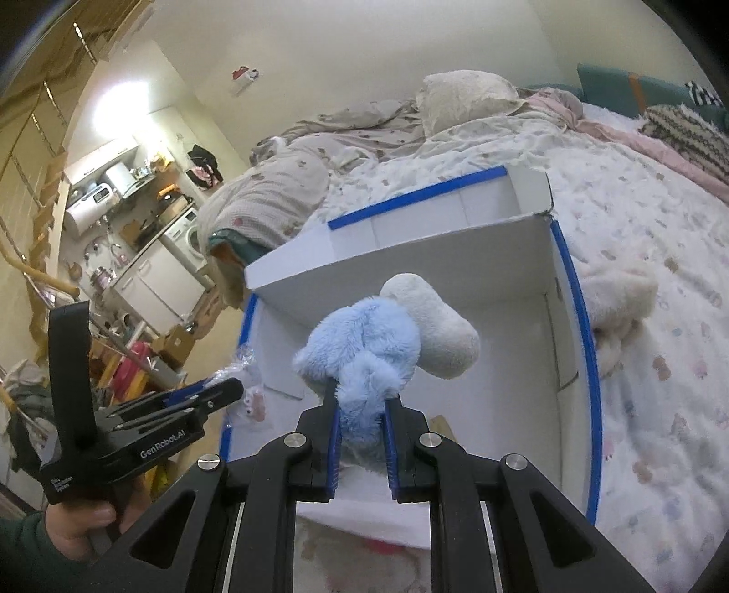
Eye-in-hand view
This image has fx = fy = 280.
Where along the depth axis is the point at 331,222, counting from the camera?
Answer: 20.3 in
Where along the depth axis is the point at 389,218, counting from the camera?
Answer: 18.1 in
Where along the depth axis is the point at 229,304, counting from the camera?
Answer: 32.2 in
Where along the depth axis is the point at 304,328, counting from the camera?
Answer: 16.1 in
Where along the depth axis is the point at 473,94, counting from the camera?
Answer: 29.7 in
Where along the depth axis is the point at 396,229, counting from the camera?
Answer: 17.9 in
